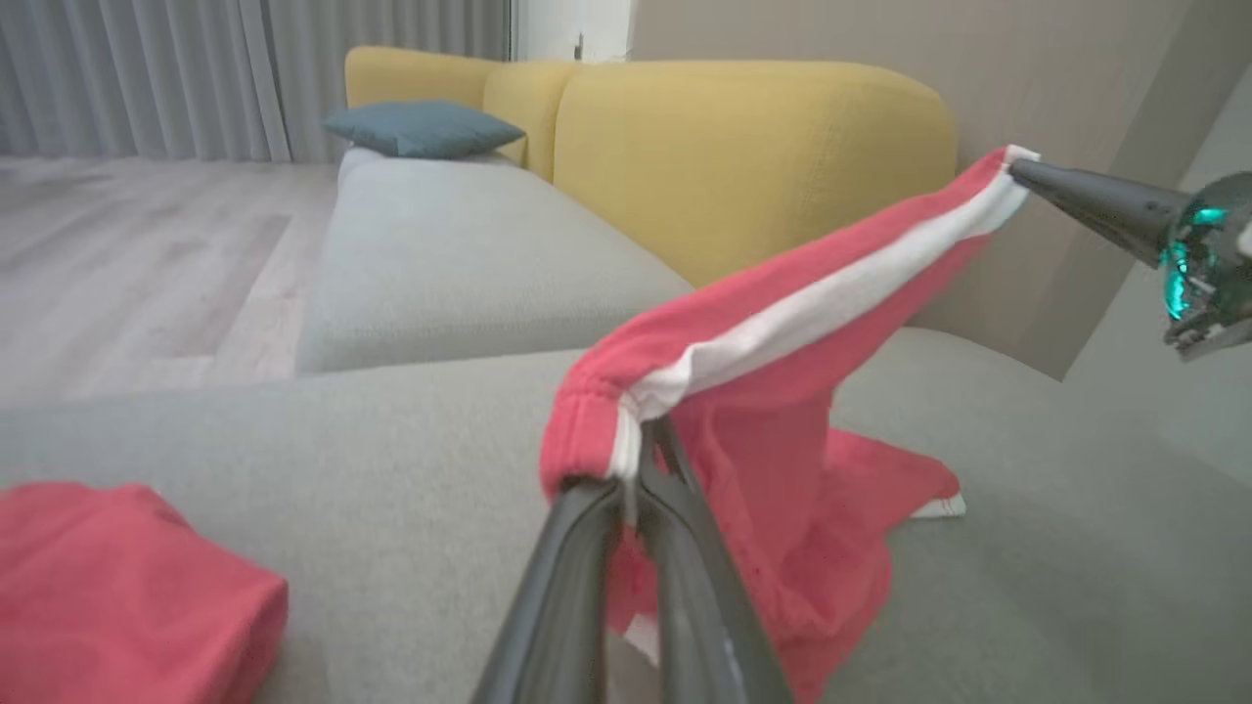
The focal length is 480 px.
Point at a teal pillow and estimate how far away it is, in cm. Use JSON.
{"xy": [427, 128], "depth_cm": 144.2}
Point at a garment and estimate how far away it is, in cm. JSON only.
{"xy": [141, 617], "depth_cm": 14.8}
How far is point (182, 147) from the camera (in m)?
2.68
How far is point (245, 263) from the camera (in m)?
1.46
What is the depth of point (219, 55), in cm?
255.3
